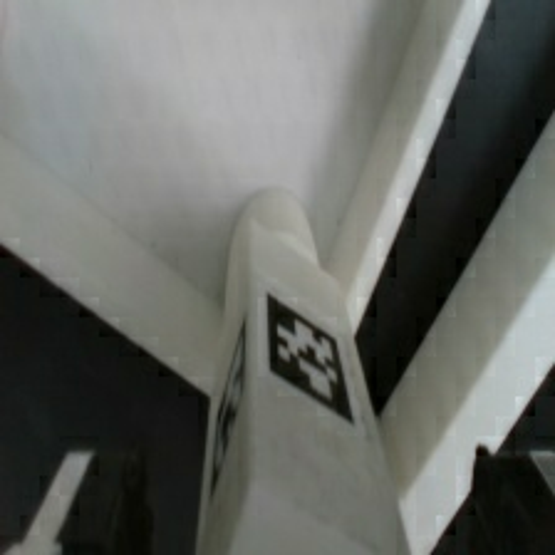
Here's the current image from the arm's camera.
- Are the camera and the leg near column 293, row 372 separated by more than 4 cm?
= Yep
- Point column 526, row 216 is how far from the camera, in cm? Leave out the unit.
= 14.1
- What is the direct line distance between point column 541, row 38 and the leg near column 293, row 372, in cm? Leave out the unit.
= 12.4
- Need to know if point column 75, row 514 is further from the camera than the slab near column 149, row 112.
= Nope
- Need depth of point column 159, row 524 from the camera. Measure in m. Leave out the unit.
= 0.180
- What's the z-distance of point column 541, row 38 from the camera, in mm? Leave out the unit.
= 142
